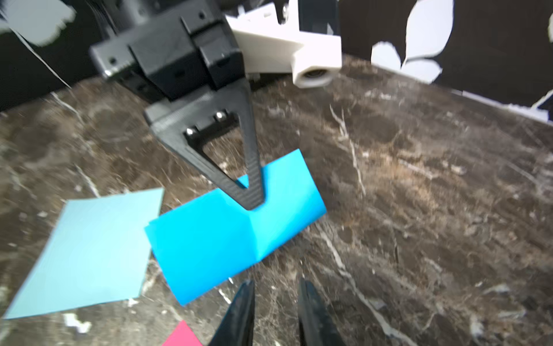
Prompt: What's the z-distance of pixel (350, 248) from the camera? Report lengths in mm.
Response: Roughly 200 mm from the viewpoint.

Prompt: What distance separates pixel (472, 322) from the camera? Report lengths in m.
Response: It's about 0.160 m away.

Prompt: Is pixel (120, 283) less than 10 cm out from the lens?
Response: No

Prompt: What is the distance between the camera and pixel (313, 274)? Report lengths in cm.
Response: 18.7 cm or so.

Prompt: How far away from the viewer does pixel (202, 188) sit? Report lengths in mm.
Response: Roughly 252 mm from the viewpoint.

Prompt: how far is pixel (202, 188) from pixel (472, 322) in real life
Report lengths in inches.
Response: Around 11.5 in, point to point.

